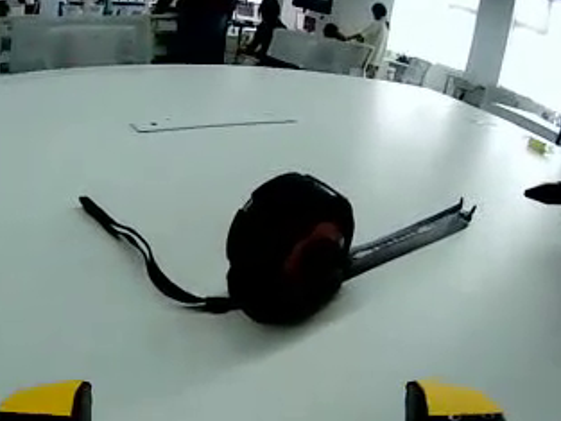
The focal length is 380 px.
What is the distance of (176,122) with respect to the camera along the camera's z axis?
559mm

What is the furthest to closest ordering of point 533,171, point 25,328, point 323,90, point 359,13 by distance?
point 359,13 → point 323,90 → point 533,171 → point 25,328

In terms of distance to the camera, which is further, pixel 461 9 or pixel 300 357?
pixel 461 9

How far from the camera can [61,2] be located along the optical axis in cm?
406.0

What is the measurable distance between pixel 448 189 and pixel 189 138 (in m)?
0.39

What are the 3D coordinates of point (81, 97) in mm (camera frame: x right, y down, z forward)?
(-376, -217, 630)

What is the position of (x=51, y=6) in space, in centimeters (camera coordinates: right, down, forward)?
(-304.1, -277.1, 386.7)

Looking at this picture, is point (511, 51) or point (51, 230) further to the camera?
point (511, 51)

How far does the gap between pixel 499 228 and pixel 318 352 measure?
350 mm

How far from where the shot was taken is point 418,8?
5.49m

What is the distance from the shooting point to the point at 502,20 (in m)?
4.52

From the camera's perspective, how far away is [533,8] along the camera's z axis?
419.0cm

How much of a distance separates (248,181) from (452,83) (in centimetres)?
562.2

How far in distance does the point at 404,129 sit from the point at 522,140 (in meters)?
0.74

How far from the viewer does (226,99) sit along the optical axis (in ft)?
2.46

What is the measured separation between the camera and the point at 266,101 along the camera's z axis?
0.80 meters

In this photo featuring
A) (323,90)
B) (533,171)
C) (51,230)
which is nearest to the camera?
(51,230)

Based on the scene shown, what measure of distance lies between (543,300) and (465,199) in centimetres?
22.2

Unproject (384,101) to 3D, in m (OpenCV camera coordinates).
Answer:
(0.323, -0.339, 1.114)

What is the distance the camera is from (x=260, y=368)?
205 millimetres

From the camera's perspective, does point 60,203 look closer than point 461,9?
Yes

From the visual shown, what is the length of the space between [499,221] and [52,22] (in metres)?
1.18

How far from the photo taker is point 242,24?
3.68m
